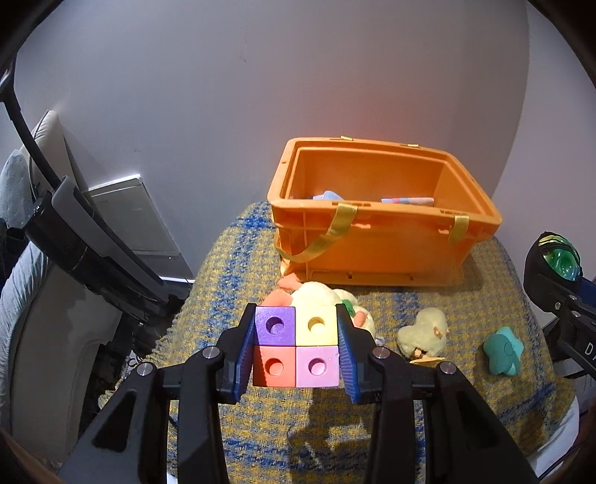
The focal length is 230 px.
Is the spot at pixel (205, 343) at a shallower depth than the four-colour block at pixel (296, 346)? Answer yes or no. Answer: no
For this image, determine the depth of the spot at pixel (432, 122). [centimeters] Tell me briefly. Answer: In this image, the depth of the spot at pixel (432, 122) is roughly 33.1cm.
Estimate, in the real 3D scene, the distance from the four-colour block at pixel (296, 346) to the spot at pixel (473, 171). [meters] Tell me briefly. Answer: Straight-line distance, the four-colour block at pixel (296, 346) to the spot at pixel (473, 171): 0.534m.
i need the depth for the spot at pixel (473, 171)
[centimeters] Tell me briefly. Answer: The spot at pixel (473, 171) has a depth from the camera of 37.7cm.
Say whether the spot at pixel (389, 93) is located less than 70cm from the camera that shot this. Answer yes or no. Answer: yes
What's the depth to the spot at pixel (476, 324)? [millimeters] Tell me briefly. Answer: From where the picture was taken, the spot at pixel (476, 324) is about 255mm away.
